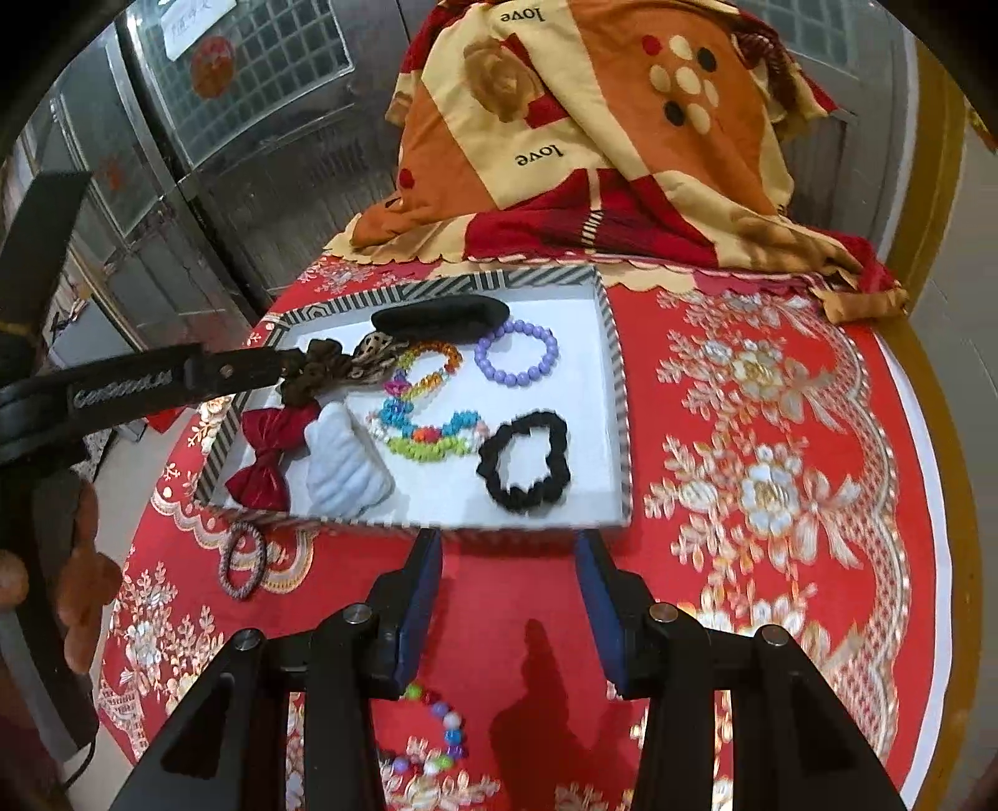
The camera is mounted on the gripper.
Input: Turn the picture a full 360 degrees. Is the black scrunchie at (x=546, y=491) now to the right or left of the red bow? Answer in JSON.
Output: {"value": "right"}
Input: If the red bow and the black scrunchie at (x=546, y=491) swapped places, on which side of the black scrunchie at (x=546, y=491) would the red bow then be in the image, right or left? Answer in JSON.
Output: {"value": "right"}
